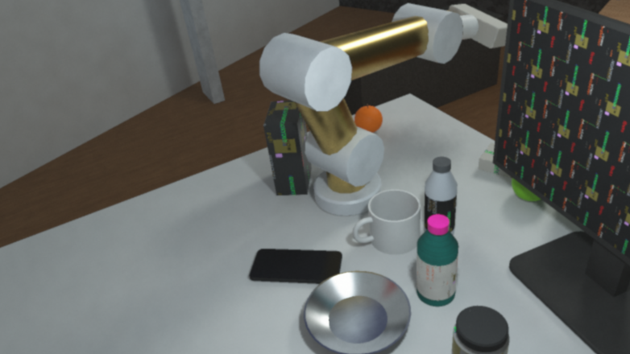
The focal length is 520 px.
**Question:** Which has the larger depth value, the monitor located at [595, 168] or the mug located at [391, 231]?
**Answer:** mug

**Question:** Which has the larger depth value, the spot at [329, 146] or the spot at [366, 84]?
**Answer:** spot at [366, 84]

**Question:** Which has the larger depth value, the bottle located at [441, 192] or the spot at [68, 253]?
**Answer:** spot at [68, 253]

